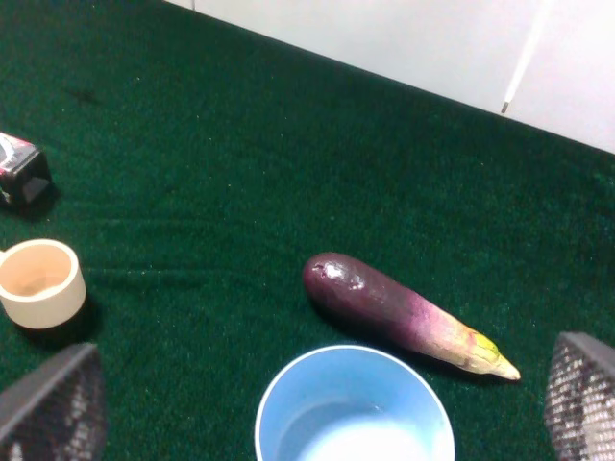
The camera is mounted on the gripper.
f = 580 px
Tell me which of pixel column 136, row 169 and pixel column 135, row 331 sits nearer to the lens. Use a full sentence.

Depth-wise, of pixel column 136, row 169 and pixel column 135, row 331, the nearer is pixel column 135, row 331.

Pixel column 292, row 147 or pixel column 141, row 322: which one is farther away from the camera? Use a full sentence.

Checking pixel column 292, row 147 against pixel column 141, row 322, the farther from the camera turns out to be pixel column 292, row 147.

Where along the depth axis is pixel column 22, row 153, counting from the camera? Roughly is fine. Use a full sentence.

The range from the camera to pixel column 22, row 153 is 482 millimeters.

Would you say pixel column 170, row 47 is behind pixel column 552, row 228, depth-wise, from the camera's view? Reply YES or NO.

YES

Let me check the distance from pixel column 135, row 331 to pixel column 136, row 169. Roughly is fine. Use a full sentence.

The straight-line distance between pixel column 135, row 331 and pixel column 136, row 169 is 175 millimeters.

